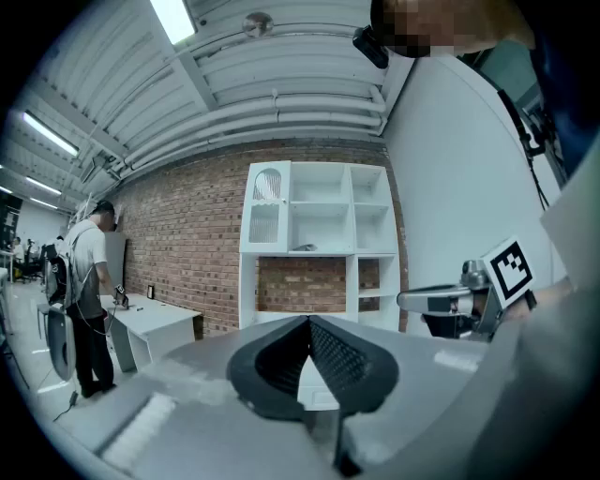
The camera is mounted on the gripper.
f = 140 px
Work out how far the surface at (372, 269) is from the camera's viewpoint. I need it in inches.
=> Roughly 42.5 inches.
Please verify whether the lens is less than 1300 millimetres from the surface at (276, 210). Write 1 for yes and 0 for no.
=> 1
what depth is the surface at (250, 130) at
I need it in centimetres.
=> The camera is 118.2 centimetres from the surface at (250, 130).
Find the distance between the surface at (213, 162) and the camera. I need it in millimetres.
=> The camera is 1310 millimetres from the surface at (213, 162).
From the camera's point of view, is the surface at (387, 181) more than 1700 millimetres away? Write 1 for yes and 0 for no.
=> 0
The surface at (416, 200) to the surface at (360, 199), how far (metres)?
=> 0.485 metres or so.
